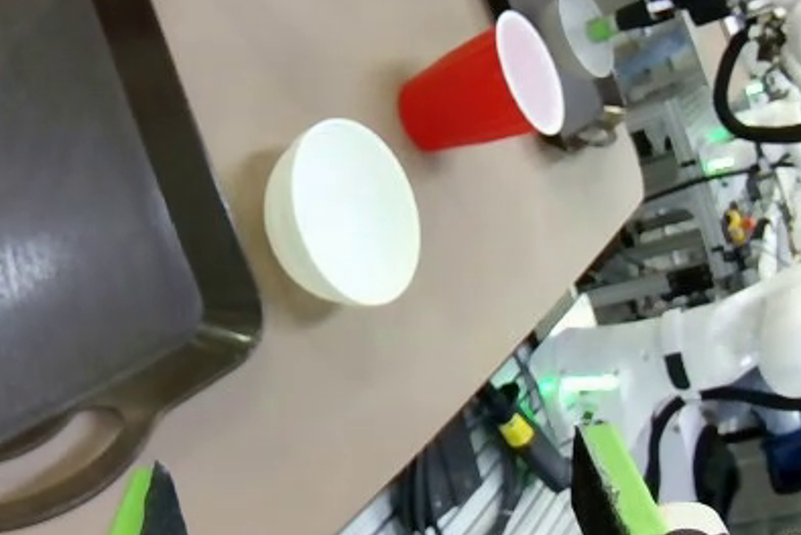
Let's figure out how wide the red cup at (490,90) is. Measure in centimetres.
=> 7.9 cm
